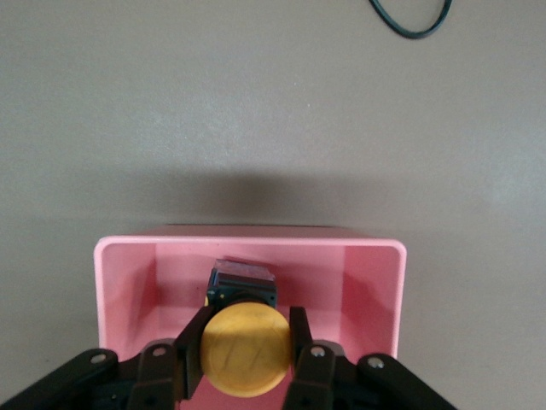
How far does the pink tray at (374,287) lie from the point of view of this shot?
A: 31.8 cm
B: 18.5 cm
B

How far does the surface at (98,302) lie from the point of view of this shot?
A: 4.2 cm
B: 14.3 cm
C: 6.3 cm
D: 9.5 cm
B

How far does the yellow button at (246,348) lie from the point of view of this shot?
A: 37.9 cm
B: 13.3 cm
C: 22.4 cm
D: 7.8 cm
B

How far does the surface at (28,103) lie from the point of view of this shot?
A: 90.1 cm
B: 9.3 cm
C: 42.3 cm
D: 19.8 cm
D

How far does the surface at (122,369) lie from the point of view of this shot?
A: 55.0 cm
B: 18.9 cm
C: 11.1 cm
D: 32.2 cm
C

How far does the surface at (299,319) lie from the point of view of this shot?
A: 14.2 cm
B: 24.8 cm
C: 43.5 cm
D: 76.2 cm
A

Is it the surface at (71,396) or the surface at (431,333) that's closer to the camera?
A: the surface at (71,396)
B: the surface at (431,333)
A

